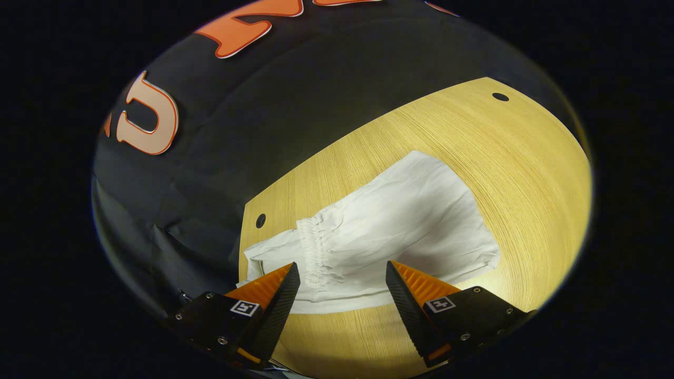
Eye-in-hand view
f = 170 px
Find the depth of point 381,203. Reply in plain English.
Point 381,203 has a depth from the camera of 27.0 cm.
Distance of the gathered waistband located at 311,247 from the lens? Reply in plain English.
The distance from the camera to the gathered waistband located at 311,247 comes out to 28.4 cm.
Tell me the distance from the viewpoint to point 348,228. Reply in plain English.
The camera is separated from point 348,228 by 29.0 cm.
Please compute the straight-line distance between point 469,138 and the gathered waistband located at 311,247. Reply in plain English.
The segment joining point 469,138 and the gathered waistband located at 311,247 has a length of 40.3 cm.
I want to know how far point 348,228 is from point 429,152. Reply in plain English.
Taking depth into account, point 348,228 and point 429,152 are 23.5 cm apart.
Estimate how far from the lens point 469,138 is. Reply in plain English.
Point 469,138 has a depth from the camera of 25.3 cm.
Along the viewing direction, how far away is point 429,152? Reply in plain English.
In camera coordinates, point 429,152 has a depth of 30.0 cm.
